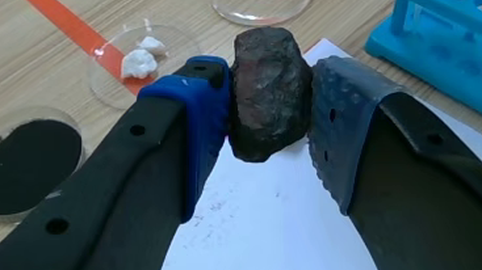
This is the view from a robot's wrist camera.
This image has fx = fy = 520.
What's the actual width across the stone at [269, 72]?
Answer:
0.023 m
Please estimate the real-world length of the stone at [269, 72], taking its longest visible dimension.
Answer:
0.038 m
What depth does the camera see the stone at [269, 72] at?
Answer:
0.145 m
